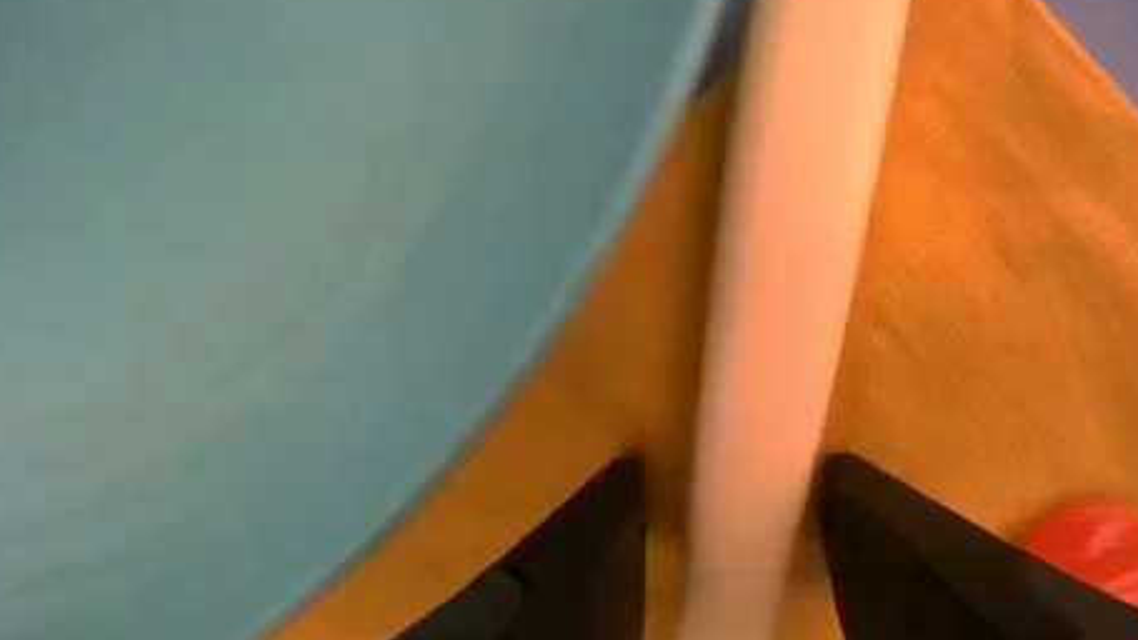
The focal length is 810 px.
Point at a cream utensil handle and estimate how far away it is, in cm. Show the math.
Position in the image: (809, 183)
Edge pixels: (709, 316), (842, 341)
Size in the image = √((842 − 709)² + (341 − 316)²) = 135 px
True size ≈ 1.6 cm
Depth = focal length × true size ÷ size in the image = 810 × 1.6 ÷ 135 = 9.6 cm
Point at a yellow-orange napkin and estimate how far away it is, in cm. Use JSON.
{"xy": [1046, 358], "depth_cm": 10.4}
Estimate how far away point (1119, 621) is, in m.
0.06
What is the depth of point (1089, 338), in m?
0.10
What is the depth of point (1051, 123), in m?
0.10
